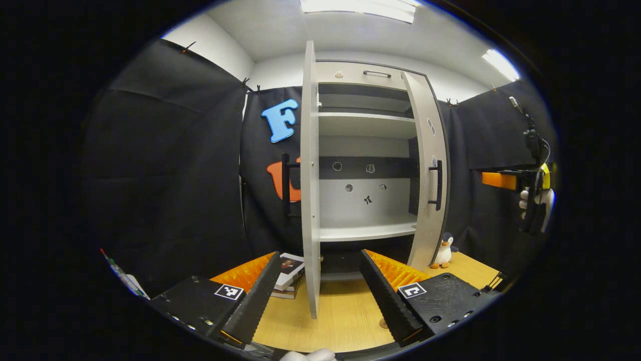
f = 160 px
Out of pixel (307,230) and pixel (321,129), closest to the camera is pixel (307,230).
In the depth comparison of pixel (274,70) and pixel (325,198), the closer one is pixel (325,198).
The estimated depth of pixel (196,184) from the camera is 61.4 centimetres.
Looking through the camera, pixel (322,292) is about 50.2 centimetres away.
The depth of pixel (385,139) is 70.8 centimetres.
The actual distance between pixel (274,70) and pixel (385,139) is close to 142.8 centimetres.
